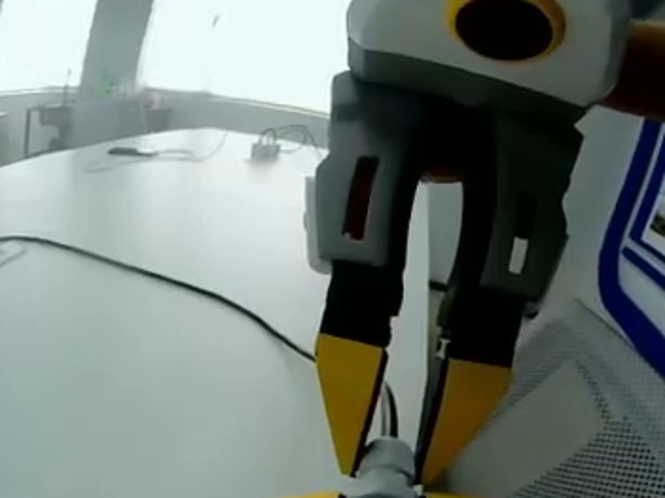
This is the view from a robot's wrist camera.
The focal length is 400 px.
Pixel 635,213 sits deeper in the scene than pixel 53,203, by 0.98 m.
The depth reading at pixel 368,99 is 0.13 m.
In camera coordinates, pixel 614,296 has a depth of 1.69 m.
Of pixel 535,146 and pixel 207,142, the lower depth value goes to pixel 535,146.
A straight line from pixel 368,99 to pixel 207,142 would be 1.58 m long.
